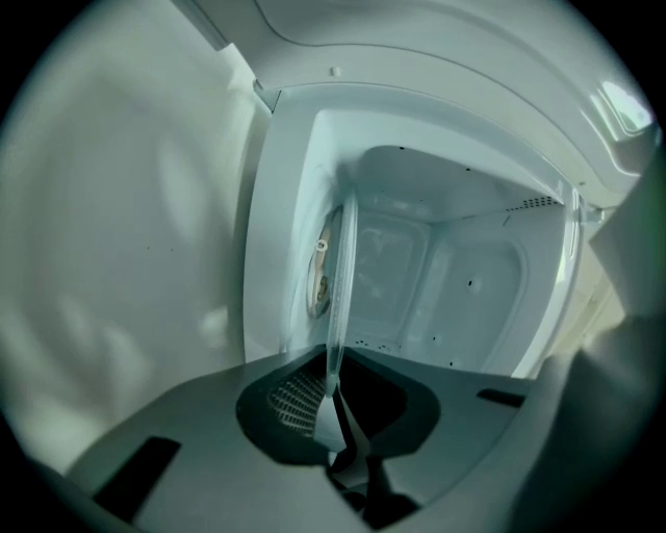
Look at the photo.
Tell me the distance from the camera to the surface at (x=464, y=233). Use a full sentence.
Answer: The image puts the surface at (x=464, y=233) at a depth of 18.8 cm.
Tell me the distance from the camera to the surface at (x=327, y=362). Use a full sentence.
Answer: The image puts the surface at (x=327, y=362) at a depth of 9.7 cm.
Tell me the distance from the camera to the surface at (x=275, y=325). Use a full sentence.
Answer: The image puts the surface at (x=275, y=325) at a depth of 8.8 cm.
Tell me the distance from the camera to the surface at (x=211, y=309). Use a full sentence.
Answer: The image puts the surface at (x=211, y=309) at a depth of 8.5 cm.
Tell me the distance from the camera to the surface at (x=462, y=310). Use a full sentence.
Answer: The image puts the surface at (x=462, y=310) at a depth of 18.2 cm.
